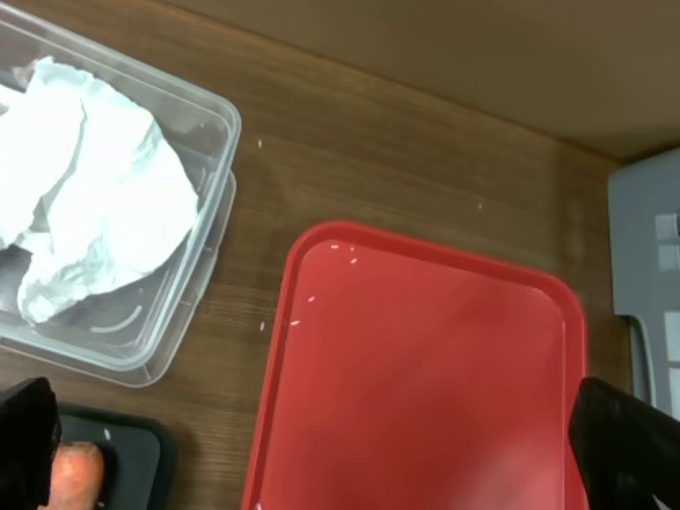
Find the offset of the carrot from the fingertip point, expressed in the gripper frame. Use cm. Left by 15.0 cm, down by 21.6 cm and forward by 15.2 cm
